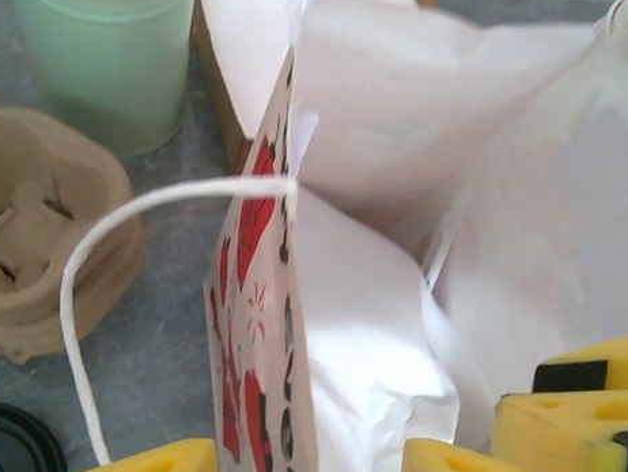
Query: Estimate the distance between the camera and point (481,163). Tell me briefly.
Result: About 0.244 m from the camera.
Query: I'm trying to figure out if point (23,399) or point (583,327) is closer to the camera. Which? Answer in a sentence.
Result: Point (583,327) is closest.
Query: depth of point (310,257)
Tell me briefly.
Result: 0.234 m or so.
Query: Could you estimate how far point (597,79) is from the camera? Tell me briefly.
Result: About 0.188 m from the camera.
Query: For this photo, is point (196,105) or point (8,286) closer to the camera? Tell me briefly.
Result: Closer: point (8,286)
